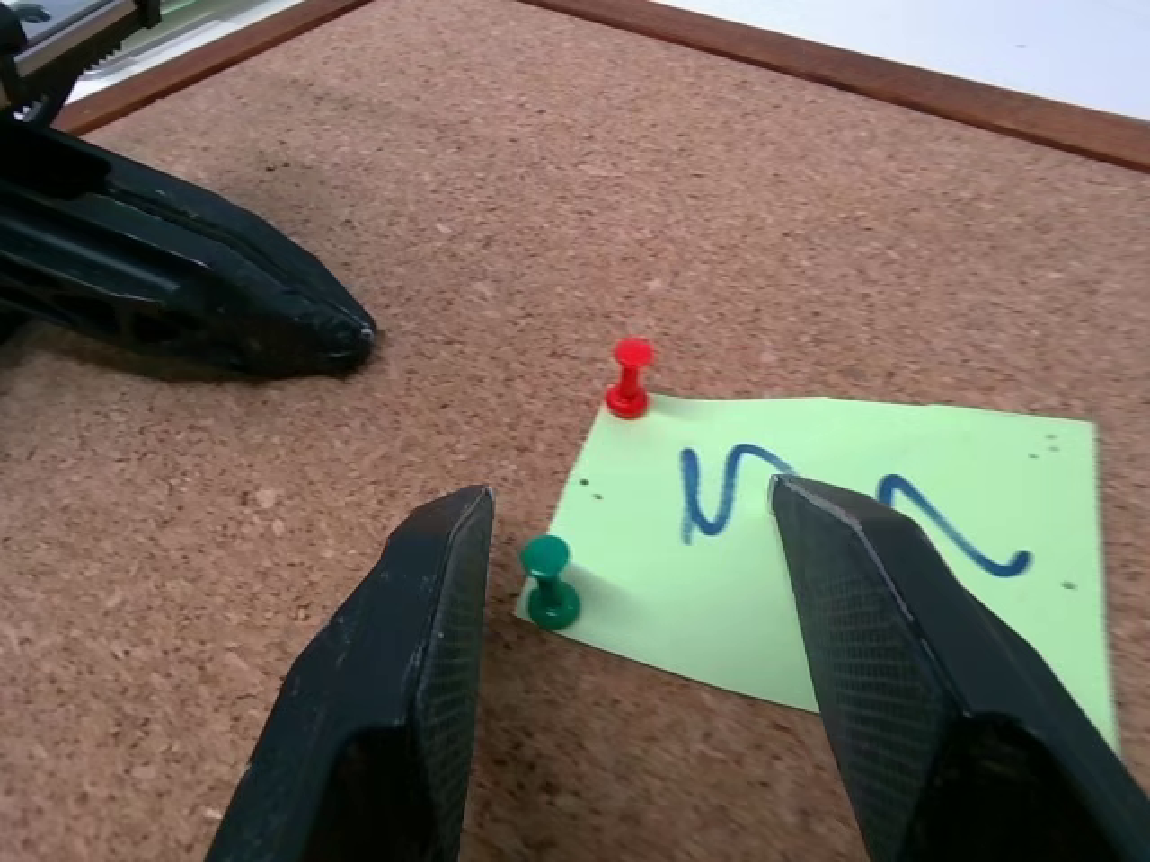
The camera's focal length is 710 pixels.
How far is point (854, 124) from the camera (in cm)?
18.0
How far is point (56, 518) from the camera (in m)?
0.121
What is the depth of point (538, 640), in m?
0.101
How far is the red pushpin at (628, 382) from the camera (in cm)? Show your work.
Actual size ≈ 1.4 cm
Opposite edges: (625, 418), (633, 337)
Size in pixels = sqrt((633 - 625)^2 + (418 - 337)^2) = 81 px
Distance from the camera = focal length * actual size / size in pixels = 710 * 1.4 / 81 = 12.3 cm
